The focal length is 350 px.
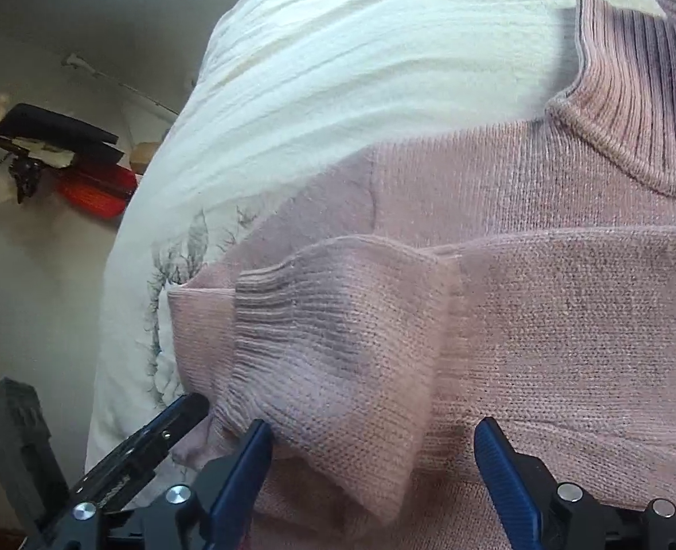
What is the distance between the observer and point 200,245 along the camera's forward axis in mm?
275

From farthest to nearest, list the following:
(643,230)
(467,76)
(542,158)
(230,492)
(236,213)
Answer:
(236,213) > (467,76) > (542,158) > (643,230) > (230,492)

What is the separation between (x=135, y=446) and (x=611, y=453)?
225 mm

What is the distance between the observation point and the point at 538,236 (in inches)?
4.84

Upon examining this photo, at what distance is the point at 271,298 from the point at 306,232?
4.8 centimetres

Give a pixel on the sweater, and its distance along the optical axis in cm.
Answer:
(574, 330), 10.8 cm

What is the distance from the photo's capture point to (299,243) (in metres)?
0.192

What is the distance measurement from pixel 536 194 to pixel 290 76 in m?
0.254

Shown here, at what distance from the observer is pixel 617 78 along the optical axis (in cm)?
10.7

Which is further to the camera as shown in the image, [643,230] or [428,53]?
[428,53]

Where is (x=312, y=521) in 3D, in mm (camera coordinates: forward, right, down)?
(141, -15, 118)

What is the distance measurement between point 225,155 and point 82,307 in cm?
198.2

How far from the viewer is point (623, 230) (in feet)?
0.344

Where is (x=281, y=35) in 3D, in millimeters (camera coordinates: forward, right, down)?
(365, -79, -304)

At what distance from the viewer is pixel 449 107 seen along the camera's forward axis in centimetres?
16.8

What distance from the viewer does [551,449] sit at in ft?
0.325

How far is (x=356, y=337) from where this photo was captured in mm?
116

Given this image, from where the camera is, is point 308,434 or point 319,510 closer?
point 308,434
